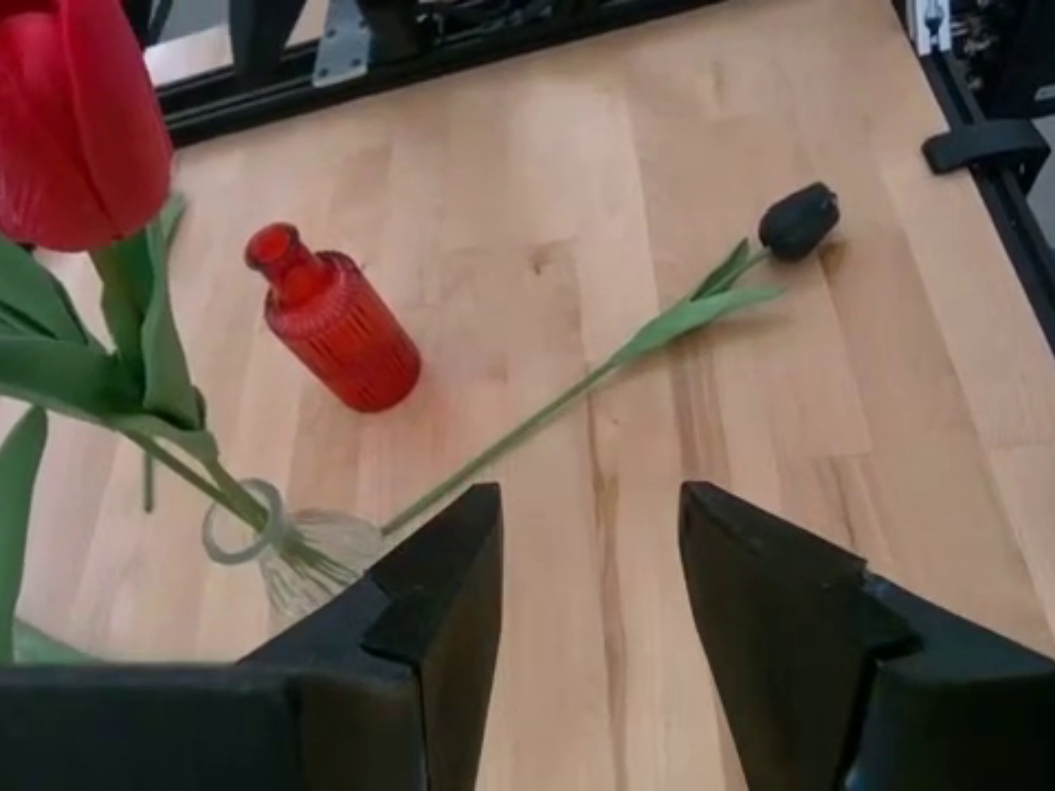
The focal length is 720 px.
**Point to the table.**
(779,418)

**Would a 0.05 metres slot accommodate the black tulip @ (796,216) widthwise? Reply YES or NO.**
YES

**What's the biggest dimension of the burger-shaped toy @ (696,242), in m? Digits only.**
burger-shaped toy not found

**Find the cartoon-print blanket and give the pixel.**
no cartoon-print blanket in view

